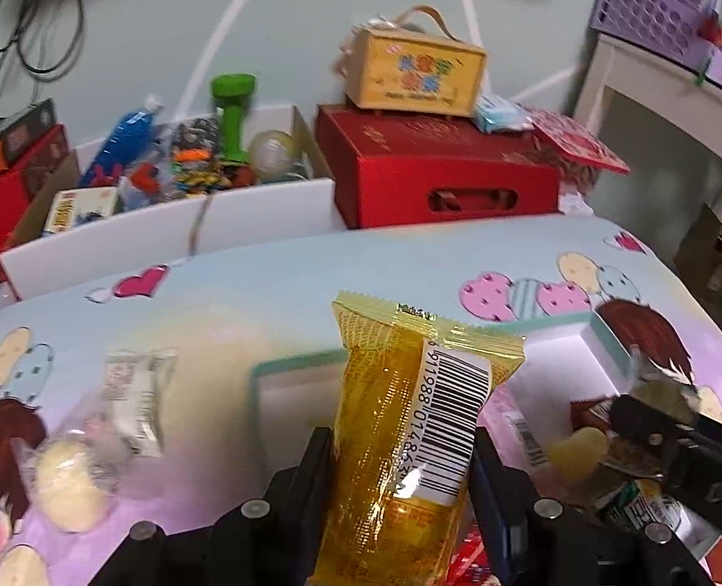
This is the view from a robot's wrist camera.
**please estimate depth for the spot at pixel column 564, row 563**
4.9 centimeters

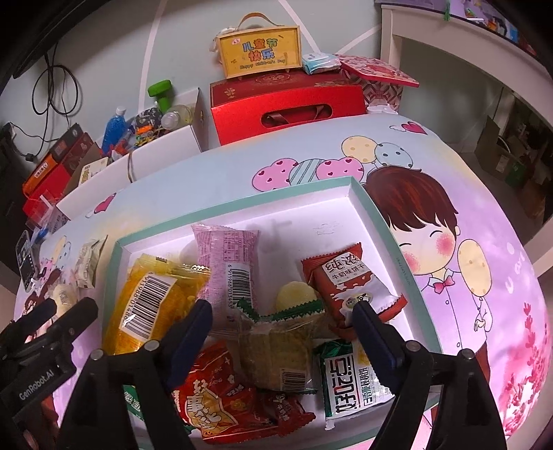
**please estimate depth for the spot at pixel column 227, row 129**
35.7 centimeters

